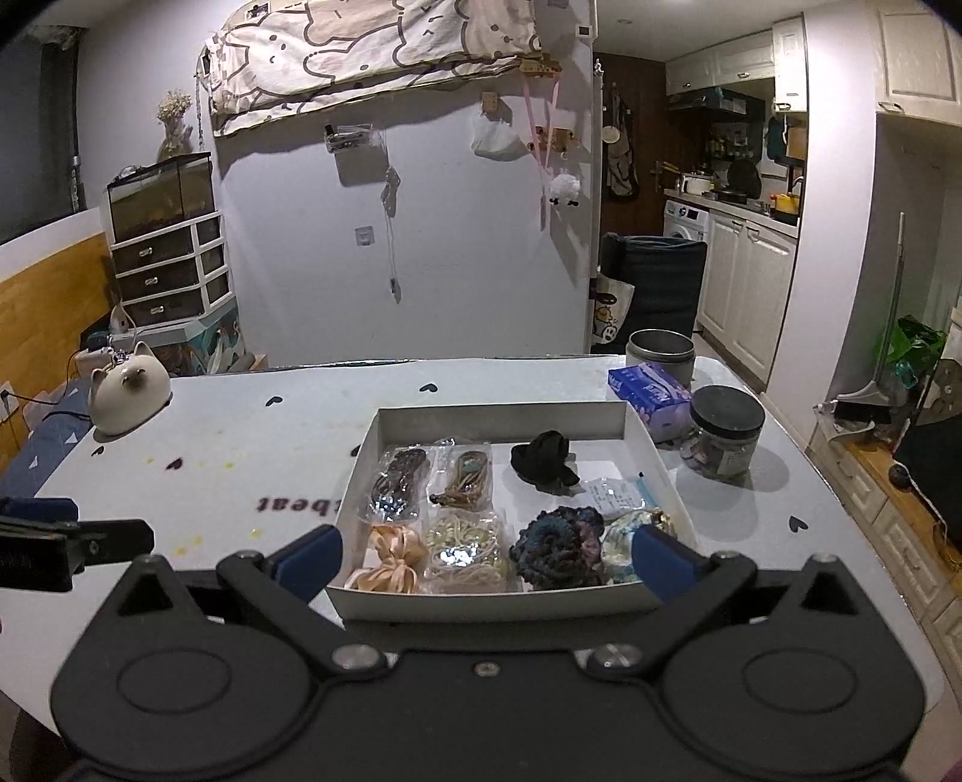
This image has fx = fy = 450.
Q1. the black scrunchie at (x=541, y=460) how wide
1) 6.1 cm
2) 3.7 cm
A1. 1

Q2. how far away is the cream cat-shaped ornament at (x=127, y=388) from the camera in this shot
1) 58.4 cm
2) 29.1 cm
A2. 1

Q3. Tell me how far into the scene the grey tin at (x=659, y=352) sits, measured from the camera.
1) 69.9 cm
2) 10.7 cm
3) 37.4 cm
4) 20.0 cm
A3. 1

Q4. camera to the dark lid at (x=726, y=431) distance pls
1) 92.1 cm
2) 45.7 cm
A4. 2

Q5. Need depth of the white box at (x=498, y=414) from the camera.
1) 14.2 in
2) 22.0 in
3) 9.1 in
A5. 2

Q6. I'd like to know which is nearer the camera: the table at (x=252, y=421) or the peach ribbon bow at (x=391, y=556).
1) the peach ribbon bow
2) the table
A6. 1

